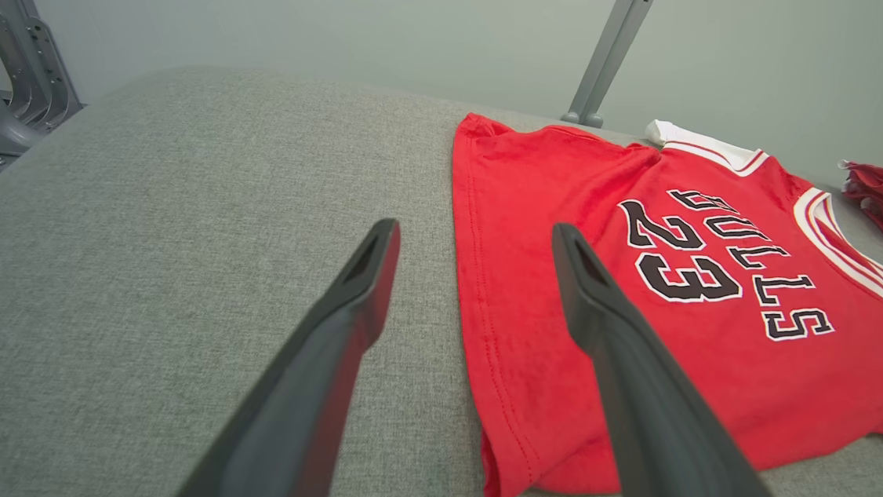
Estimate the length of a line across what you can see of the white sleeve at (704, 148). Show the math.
Real span ≈ 13.3 cm
Endpoints: (646, 130), (759, 166)
Span in the image = √((759 − 646)² + (166 − 130)²) = 119 px
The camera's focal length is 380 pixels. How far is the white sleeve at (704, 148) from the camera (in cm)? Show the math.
Distance = focal length × real span ÷ span in the image = 380 × 13.3 ÷ 119 = 42.5 cm
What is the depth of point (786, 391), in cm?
21.7
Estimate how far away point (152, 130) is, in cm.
27.7
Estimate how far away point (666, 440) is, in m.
0.054
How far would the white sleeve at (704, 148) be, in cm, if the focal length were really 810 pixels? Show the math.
Distance = focal length × real span ÷ span in the image = 810 × 13.3 ÷ 119 = 90.5 cm
